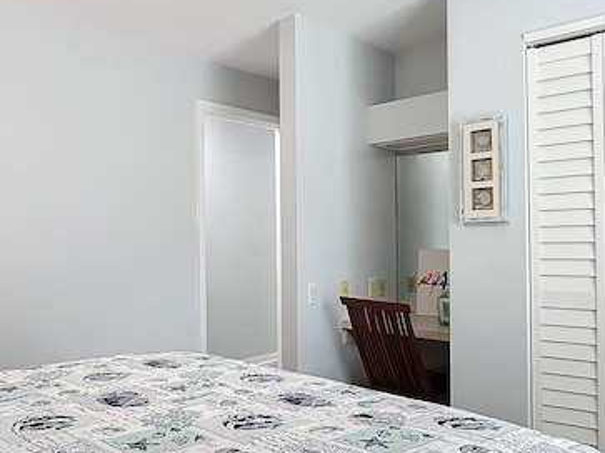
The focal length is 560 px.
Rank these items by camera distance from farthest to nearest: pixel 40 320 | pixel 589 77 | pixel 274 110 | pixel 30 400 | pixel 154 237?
pixel 274 110
pixel 154 237
pixel 40 320
pixel 589 77
pixel 30 400

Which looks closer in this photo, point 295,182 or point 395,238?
point 295,182

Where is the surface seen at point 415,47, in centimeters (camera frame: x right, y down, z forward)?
(73, -115, 363)

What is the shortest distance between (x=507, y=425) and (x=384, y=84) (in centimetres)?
275

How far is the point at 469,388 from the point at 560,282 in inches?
25.7

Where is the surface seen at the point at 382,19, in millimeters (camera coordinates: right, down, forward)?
(444, -1152, 3150)

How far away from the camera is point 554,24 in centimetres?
241

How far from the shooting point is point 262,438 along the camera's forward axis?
1.21 metres

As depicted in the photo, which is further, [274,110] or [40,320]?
[274,110]

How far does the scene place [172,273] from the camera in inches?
136

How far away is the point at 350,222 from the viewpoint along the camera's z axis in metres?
3.37

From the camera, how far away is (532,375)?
2.46 metres

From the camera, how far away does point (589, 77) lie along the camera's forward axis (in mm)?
2349

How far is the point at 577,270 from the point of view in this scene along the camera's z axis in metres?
2.37

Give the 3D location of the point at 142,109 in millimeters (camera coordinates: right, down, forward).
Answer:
(-967, -706, 3373)

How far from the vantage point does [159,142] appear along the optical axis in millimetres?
3439

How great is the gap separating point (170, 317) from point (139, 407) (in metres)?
2.02

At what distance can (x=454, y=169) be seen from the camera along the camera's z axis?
106 inches

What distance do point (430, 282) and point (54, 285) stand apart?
7.06 feet

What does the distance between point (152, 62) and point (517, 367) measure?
266 cm

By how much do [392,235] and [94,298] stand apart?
1895mm

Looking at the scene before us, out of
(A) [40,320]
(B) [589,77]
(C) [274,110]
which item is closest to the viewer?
(B) [589,77]

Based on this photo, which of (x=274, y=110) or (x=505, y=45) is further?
(x=274, y=110)
